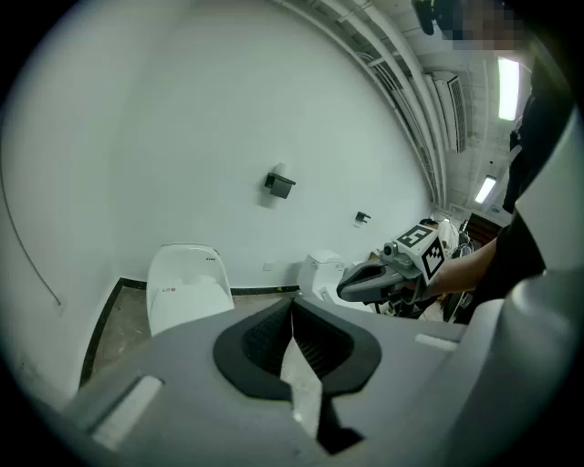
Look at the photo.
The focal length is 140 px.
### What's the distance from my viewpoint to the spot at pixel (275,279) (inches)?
approximately 51.8 in

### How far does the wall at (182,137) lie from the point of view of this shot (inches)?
approximately 23.1 in

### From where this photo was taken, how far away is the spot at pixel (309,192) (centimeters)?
approximately 112.4 cm

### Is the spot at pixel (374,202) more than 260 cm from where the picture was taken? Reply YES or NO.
NO

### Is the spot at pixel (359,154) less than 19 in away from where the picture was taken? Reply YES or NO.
NO

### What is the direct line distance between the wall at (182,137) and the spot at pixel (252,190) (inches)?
approximately 21.8 in

